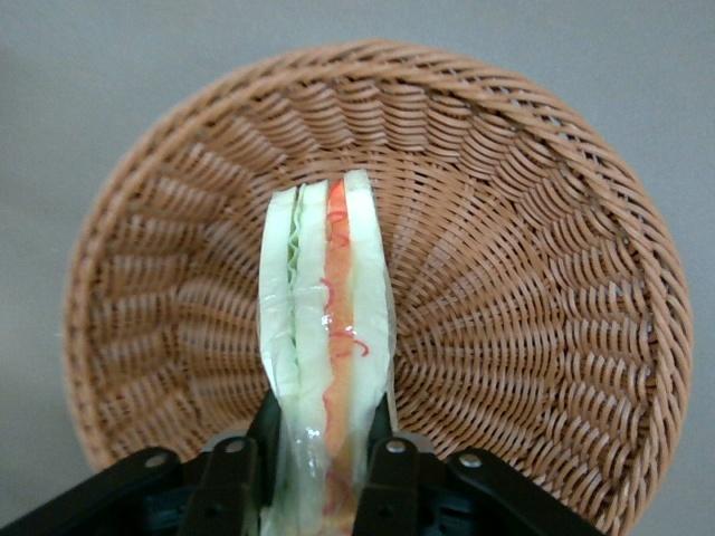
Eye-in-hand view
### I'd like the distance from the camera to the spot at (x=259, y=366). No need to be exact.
Looks like 25cm.

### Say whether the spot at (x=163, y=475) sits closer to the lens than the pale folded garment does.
No pale folded garment in view, so I can't say.

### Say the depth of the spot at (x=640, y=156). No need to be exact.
The depth is 23cm.

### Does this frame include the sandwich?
yes

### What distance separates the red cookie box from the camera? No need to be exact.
I can't spot any red cookie box.

